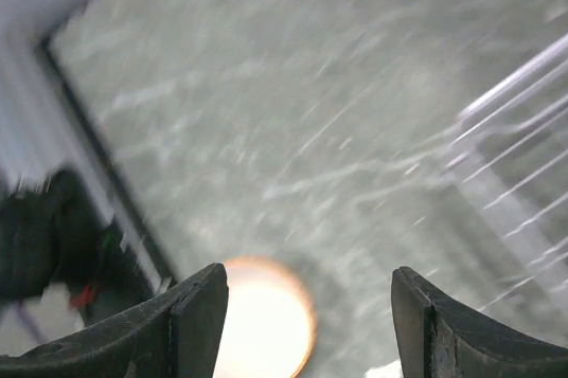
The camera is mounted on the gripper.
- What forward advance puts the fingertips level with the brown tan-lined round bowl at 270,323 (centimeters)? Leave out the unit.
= 8.6
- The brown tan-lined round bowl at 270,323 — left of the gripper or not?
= yes
